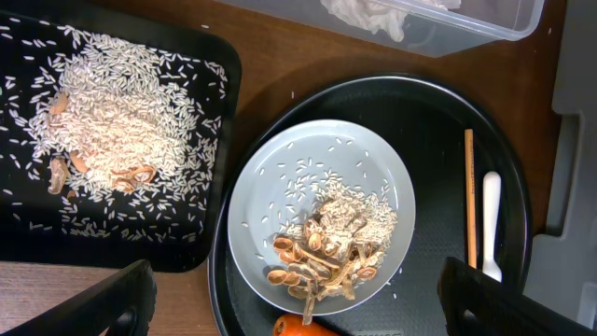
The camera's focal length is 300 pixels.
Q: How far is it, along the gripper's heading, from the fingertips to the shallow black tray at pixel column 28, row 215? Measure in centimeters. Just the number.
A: 13
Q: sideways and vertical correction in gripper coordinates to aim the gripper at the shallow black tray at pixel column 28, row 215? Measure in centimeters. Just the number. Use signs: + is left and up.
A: 22, -7
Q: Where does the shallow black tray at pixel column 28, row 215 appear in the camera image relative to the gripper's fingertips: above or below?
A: above
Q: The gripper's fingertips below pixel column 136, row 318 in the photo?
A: no
